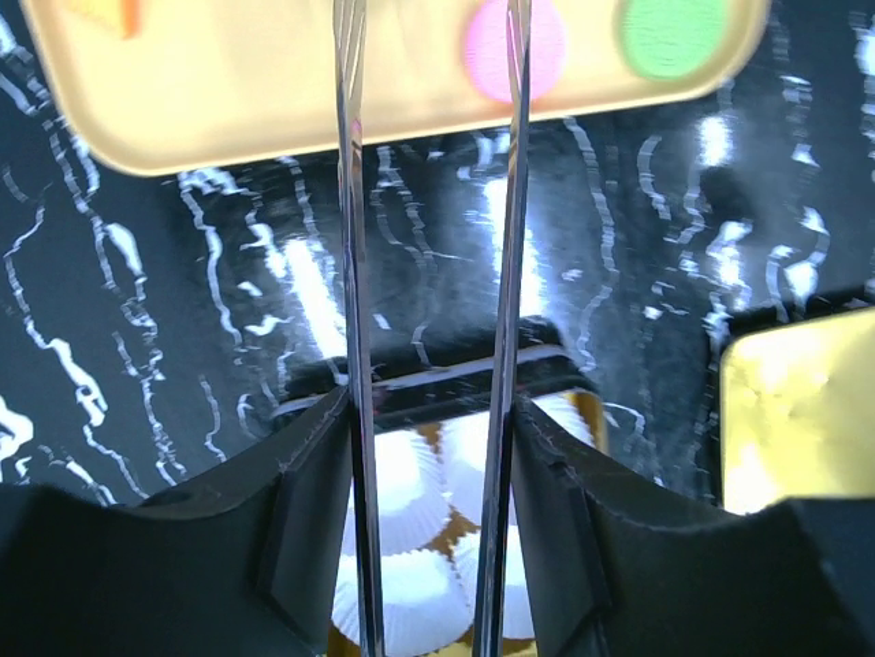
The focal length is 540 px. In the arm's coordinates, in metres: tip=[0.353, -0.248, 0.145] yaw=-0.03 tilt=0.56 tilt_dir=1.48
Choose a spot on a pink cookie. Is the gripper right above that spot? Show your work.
Pink cookie: at (487, 37)
Spot straight below the gripper: (425, 291)
Offset right in the image ≈ 0.026 m
Offset up in the image ≈ 0.118 m
Image right, in the arm's axes = (cos(yaw), sin(yaw)) = (cos(-0.03), sin(-0.03)) = (1.000, -0.030)
Image up, in the arm's axes = (-sin(yaw), cos(yaw)) = (0.030, 1.000)
Move = offset right · image right + offset up · image up = 0.026 · (1.000, -0.030) + 0.118 · (0.030, 1.000) = (0.030, 0.117) m
New position = tip + move = (0.353, -0.248) + (0.030, 0.117) = (0.383, -0.131) m
Distance to move = √(0.030² + 0.117²) = 0.121 m
Lined up (within 0.02 m)? 0.121 ≥ 0.02, so no
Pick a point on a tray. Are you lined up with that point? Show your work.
Tray: at (220, 82)
Spot straight below the gripper: (425, 291)
Offset right in the image ≈ -0.094 m
Offset up in the image ≈ 0.097 m
Image right, in the arm's axes = (cos(yaw), sin(yaw)) = (cos(-0.03), sin(-0.03)) = (1.000, -0.030)
Image up, in the arm's axes = (-sin(yaw), cos(yaw)) = (0.030, 1.000)
Move = offset right · image right + offset up · image up = -0.094 · (1.000, -0.030) + 0.097 · (0.030, 1.000) = (-0.091, 0.100) m
New position = tip + move = (0.353, -0.248) + (-0.091, 0.100) = (0.262, -0.148) m
Distance to move = √((-0.091)² + 0.100²) = 0.135 m
Lined up (within 0.02 m)? 0.135 ≥ 0.02, so no
